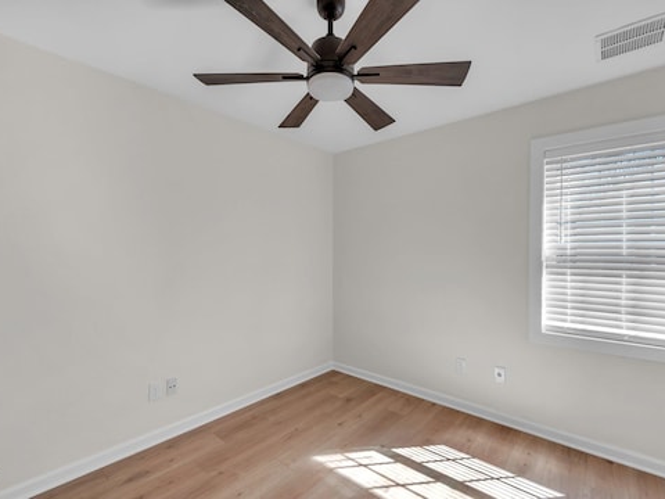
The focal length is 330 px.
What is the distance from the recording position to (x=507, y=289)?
2582 millimetres

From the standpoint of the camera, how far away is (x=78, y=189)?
2038mm

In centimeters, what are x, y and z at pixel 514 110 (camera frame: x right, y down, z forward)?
(140, -107, 256)

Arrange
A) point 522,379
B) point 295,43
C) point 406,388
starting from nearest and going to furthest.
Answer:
point 295,43
point 522,379
point 406,388

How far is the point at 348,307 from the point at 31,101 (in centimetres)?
298

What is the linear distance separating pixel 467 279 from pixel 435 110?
140 centimetres

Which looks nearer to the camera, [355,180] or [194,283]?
[194,283]

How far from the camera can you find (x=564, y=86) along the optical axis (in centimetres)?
225

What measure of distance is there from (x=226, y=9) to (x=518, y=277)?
2.52m

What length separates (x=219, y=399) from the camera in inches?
108

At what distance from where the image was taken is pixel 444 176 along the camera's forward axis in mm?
2947

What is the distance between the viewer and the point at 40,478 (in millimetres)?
1880

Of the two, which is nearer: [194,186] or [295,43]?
[295,43]

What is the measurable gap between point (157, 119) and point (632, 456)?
3836mm

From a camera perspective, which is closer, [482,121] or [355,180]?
[482,121]

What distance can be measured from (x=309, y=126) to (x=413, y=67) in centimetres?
164

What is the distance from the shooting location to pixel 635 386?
208 centimetres

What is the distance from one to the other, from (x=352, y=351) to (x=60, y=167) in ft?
9.59

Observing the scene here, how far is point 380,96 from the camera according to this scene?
2.45 metres

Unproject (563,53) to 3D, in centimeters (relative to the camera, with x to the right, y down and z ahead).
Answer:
(131, -112, 189)

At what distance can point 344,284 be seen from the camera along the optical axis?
374 centimetres

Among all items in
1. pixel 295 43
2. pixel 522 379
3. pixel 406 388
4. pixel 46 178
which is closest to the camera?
pixel 295 43

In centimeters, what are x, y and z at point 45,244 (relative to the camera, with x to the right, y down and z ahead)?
(-163, -3, 191)
